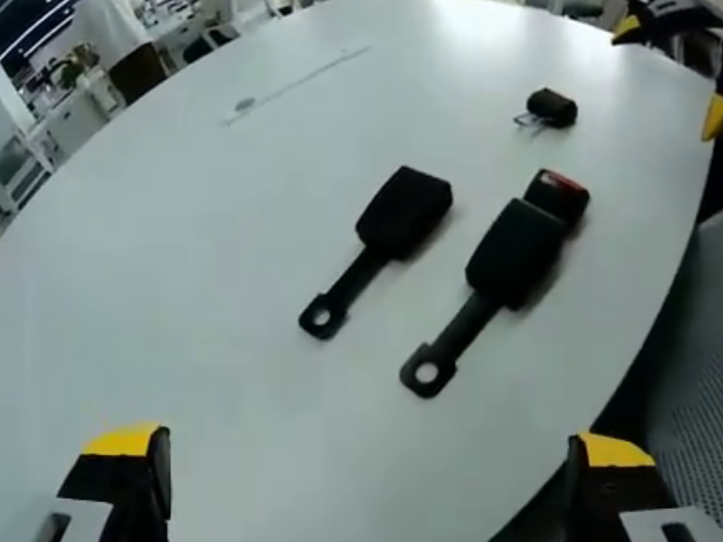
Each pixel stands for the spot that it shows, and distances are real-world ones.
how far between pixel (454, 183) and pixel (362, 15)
64.3 cm
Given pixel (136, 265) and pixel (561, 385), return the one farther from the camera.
Pixel (136, 265)
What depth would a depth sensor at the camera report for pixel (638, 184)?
27.4 cm
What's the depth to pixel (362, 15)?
68.5 cm
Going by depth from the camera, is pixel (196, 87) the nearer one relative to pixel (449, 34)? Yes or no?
No
